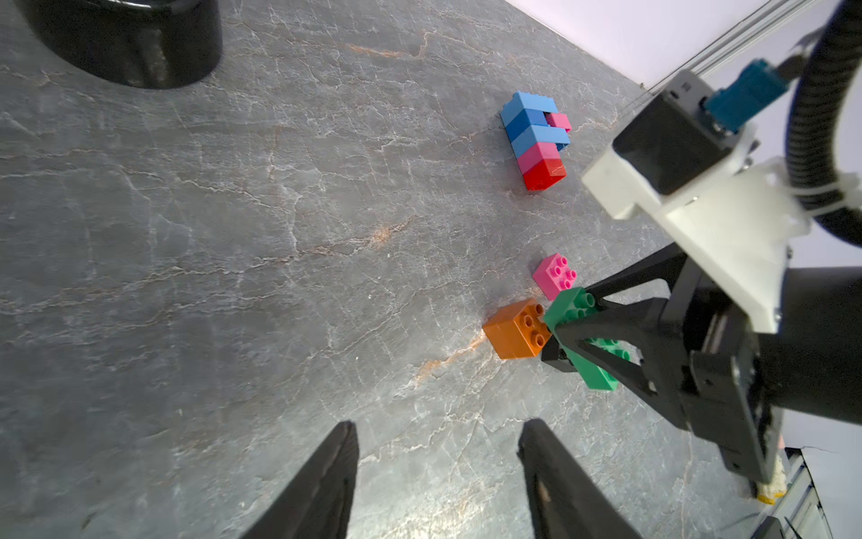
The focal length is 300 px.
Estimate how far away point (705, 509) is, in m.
0.346
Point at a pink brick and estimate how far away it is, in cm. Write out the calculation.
Pixel: (555, 277)
Endpoints: (539, 286), (568, 266)
Apparent size = √((568 - 539)² + (286 - 266)²) = 35 px
Real size ≈ 3.5 cm
Distance from the camera = focal length · real size / apparent size = 300 · 3.5 / 35 = 30.0 cm
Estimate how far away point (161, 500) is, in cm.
14.0
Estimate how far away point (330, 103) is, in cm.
24.5
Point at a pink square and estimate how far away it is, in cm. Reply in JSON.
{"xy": [558, 120], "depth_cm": 35.7}
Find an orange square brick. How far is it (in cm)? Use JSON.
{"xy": [516, 332], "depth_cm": 22.9}
